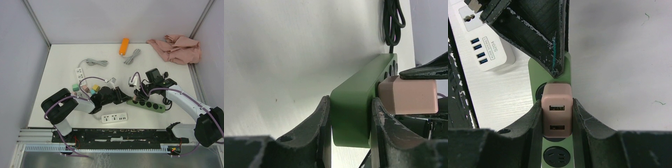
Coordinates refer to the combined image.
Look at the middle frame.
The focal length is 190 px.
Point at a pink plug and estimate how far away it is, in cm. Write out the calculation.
Pixel: (407, 96)
Opposite edges: (378, 95), (437, 95)
Size in pixels = 437 − 378 = 59 px
Physical size ≈ 4.4 cm
Distance from the camera = focal length × physical size ÷ size in pixels = 190 × 4.4 ÷ 59 = 14.2 cm
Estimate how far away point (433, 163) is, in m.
0.034
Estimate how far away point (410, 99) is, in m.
0.147
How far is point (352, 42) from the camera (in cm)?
27.7
